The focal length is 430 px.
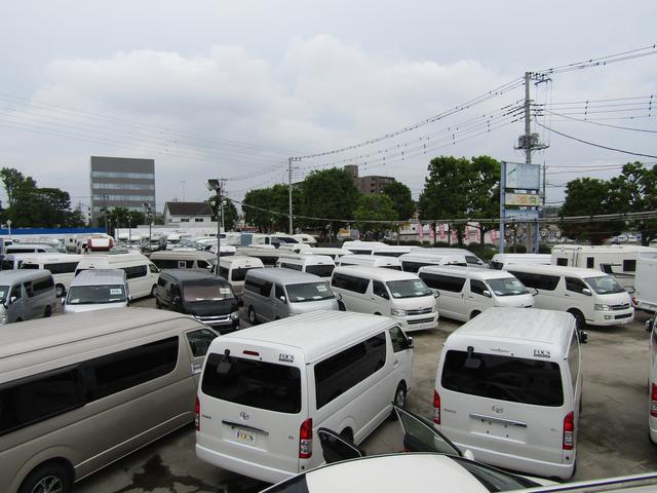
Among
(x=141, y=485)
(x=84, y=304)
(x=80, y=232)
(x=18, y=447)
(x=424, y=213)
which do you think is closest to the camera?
(x=18, y=447)

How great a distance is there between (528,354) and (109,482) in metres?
5.48

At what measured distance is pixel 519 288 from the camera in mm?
14703

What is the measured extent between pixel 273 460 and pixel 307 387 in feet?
2.92

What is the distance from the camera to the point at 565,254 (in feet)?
67.2

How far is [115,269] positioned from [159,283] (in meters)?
2.71

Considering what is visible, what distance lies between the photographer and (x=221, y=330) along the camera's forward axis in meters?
12.8

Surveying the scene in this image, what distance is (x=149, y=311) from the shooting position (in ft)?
25.0

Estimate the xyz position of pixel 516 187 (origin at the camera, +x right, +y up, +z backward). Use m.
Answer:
(12.39, 3.88, -28.23)

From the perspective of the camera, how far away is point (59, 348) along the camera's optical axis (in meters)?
5.31

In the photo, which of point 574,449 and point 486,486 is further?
point 574,449

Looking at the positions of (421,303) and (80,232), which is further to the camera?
(80,232)

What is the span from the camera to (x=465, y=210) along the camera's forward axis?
4031 cm

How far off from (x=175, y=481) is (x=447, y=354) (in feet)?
12.6

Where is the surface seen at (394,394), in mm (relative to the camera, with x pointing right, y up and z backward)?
(1094, -2452, -7098)

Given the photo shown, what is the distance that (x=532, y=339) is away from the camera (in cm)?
521

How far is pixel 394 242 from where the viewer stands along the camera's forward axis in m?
54.0

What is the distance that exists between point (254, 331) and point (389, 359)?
2.40 meters

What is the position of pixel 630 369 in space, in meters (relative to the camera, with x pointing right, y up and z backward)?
(7.30, -2.96, -10.37)

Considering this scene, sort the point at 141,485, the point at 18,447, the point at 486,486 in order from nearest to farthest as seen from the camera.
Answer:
the point at 486,486
the point at 18,447
the point at 141,485

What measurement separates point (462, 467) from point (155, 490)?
4.15 metres

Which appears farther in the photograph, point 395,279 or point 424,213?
point 424,213

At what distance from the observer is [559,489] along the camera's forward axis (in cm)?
197
